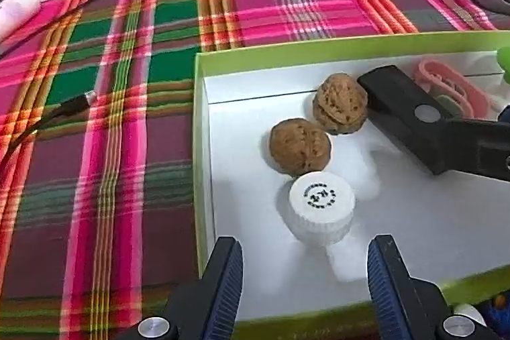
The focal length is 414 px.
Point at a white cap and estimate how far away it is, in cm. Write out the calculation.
Pixel: (321, 208)
Opposite edges: (312, 245), (327, 171)
Span in the image = √((327 − 312)² + (245 − 171)²) = 76 px
Physical span ≈ 3.1 cm
Depth = focal length × physical span ÷ span in the image = 414 × 3.1 ÷ 76 = 16.9 cm
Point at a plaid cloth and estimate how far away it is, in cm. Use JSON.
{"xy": [70, 156], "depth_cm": 20.3}
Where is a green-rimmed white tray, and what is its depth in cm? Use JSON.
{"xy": [439, 250], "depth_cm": 16.7}
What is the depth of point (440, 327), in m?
0.077
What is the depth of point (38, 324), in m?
0.137
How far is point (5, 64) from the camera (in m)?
0.267
